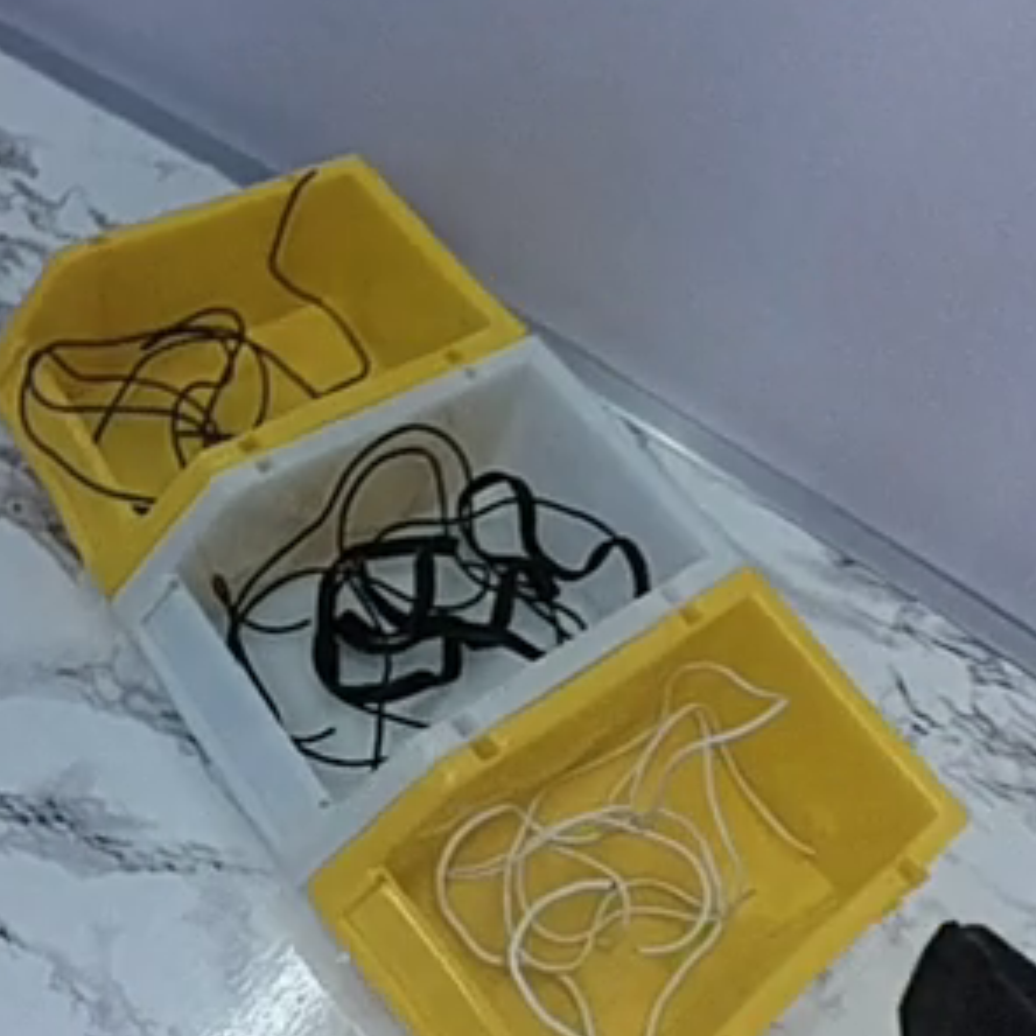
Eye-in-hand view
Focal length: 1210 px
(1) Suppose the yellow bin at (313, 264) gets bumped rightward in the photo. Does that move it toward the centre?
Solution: yes
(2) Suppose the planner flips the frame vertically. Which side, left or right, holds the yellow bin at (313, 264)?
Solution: left
